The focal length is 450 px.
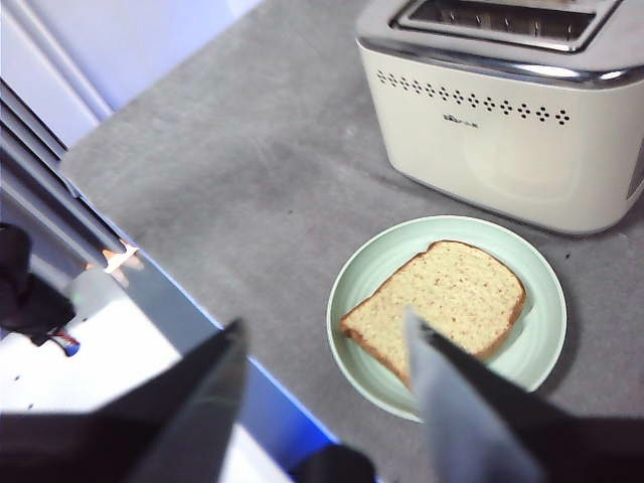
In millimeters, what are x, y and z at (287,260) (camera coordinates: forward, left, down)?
(496, 47, 22)

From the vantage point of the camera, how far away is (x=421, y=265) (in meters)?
0.423

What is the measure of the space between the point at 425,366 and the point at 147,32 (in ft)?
4.859

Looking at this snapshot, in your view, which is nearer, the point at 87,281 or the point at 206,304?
the point at 206,304

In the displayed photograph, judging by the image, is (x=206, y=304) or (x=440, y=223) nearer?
(x=440, y=223)

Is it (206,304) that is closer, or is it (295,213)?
(206,304)

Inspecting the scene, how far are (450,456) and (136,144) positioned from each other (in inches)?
29.33

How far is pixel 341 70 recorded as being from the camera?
687mm

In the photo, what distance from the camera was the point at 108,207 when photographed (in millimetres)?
648

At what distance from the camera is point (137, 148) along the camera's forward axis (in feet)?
2.362

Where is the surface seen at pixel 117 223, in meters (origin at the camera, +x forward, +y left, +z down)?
(0.619, 0.289, -0.022)

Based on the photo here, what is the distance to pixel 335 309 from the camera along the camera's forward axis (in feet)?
1.366

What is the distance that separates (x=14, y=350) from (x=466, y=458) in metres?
0.592

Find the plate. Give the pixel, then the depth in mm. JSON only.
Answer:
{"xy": [543, 347], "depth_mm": 355}

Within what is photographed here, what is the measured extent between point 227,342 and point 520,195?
35.3 centimetres

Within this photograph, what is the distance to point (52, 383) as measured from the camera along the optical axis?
0.481 m

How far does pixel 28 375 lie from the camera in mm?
496

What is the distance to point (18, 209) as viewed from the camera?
1.366 m
